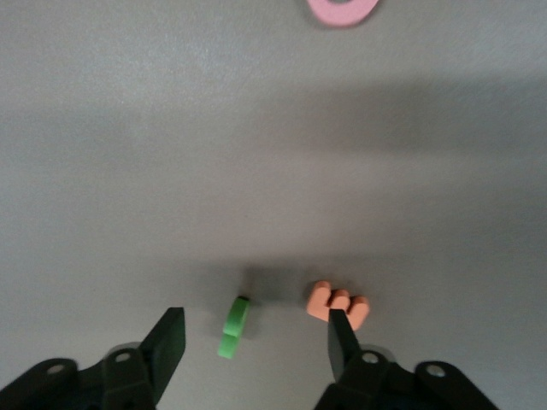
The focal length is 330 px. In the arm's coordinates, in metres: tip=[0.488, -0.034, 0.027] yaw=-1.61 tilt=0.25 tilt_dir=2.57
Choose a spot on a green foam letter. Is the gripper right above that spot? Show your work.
Green foam letter: pixel (232, 326)
Going straight down, the gripper lands at: (266, 294)
Gap right in the picture ~ -0.017 m
Gap up in the picture ~ -0.010 m
Picture right, in the arm's axes = (cos(yaw), sin(yaw)) = (cos(-1.61), sin(-1.61)) = (-0.039, -0.999)
Picture up, in the arm's axes = (-sin(yaw), cos(yaw)) = (0.999, -0.039)
Move = gap right * picture right + gap up * picture up = -0.017 * (-0.039, -0.999) + (-0.010) * (0.999, -0.039) = (-0.009, 0.017) m
Target = tip + move = (0.488, -0.034) + (-0.009, 0.017) = (0.479, -0.017) m
Length of the move = sqrt((-0.009)**2 + 0.017**2) = 0.019 m
Lined up (within 0.02 m)? 0.019 < 0.02, so yes
